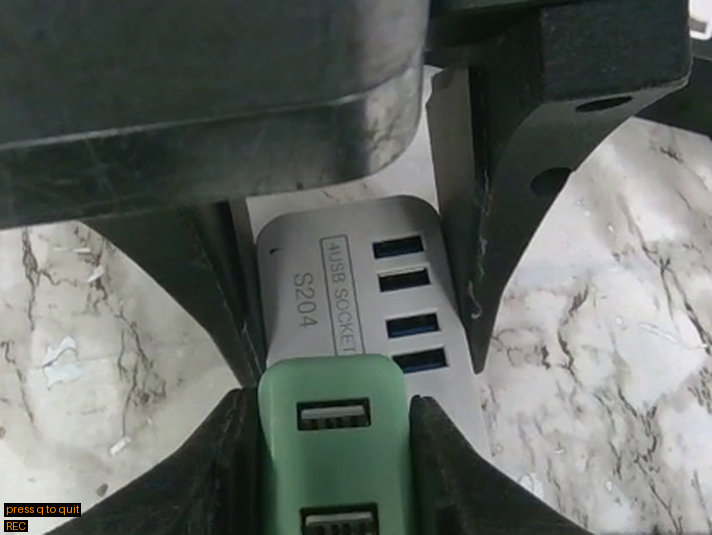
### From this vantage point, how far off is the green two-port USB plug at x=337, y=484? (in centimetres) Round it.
12

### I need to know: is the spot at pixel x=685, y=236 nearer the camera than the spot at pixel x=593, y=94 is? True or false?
False.

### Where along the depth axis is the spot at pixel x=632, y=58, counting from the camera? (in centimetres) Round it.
10

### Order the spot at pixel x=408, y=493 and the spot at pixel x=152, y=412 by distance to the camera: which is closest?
spot at pixel x=408, y=493

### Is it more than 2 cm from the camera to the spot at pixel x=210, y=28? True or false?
True.

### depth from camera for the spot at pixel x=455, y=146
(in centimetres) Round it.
15

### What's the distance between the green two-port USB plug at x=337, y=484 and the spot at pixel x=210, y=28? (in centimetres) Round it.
9

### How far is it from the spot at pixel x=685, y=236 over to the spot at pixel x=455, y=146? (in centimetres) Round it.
11

